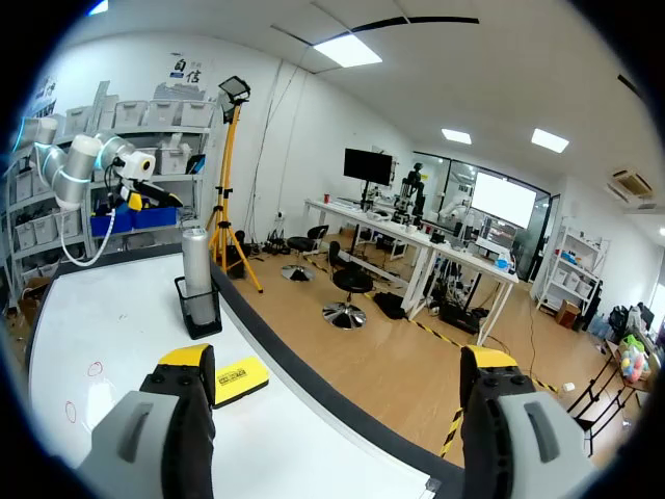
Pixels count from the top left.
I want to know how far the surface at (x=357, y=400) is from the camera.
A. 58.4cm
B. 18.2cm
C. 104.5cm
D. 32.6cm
C
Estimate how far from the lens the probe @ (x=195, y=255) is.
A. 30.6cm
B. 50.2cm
A
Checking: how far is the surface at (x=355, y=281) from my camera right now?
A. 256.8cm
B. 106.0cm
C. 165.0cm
C
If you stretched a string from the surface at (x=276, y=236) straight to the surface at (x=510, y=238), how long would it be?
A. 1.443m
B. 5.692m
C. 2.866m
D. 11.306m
C
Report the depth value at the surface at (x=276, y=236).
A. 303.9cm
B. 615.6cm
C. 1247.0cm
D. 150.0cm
A
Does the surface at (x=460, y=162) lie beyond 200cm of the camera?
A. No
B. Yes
B
